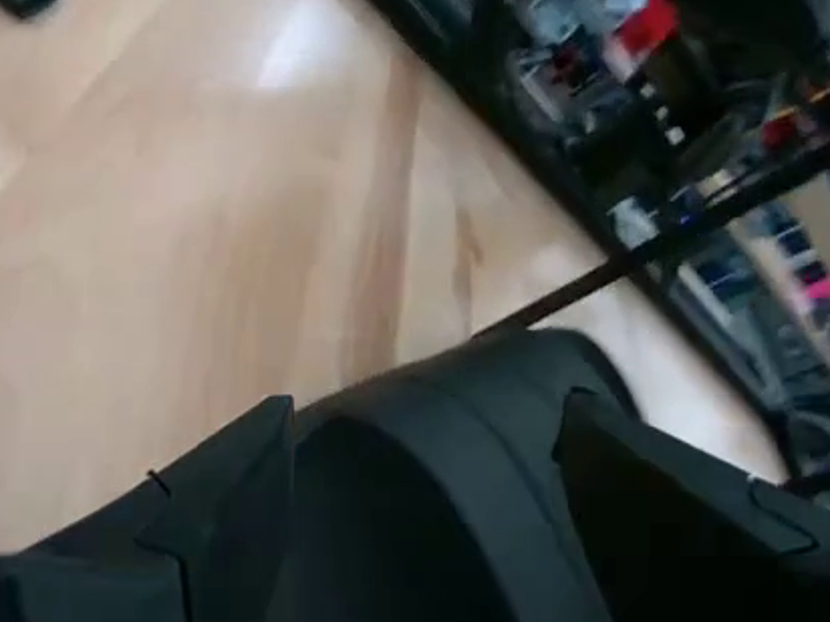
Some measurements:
Is the black slide at [450, 379] beyond where the jaws end up after a 100 millimeters advance along their pointing direction? Yes or no?
Answer:
no
Looking at this frame, should the TCP go left to align with the black slide at [450, 379]? Yes or no?
Answer:
no
